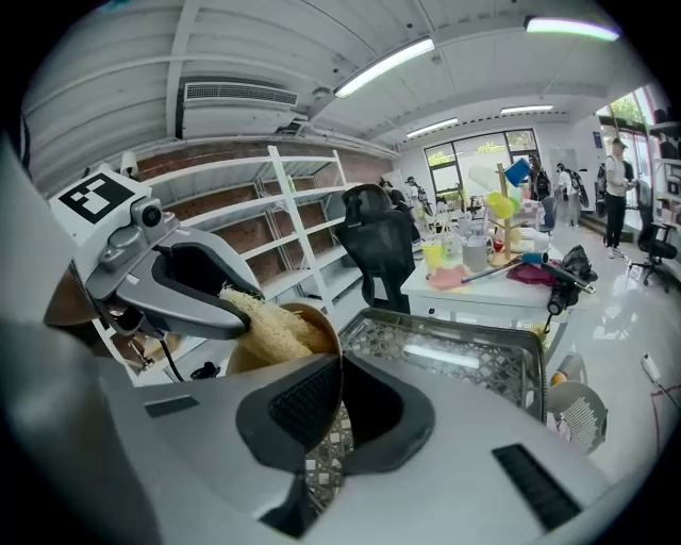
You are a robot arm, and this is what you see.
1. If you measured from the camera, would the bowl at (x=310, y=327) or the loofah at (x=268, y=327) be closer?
the loofah
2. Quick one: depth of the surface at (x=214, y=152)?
about 131.8 cm
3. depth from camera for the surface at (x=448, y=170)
about 351.4 cm
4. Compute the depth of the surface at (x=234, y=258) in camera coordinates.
about 11.9 cm
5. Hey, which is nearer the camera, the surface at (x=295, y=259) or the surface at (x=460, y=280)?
the surface at (x=460, y=280)
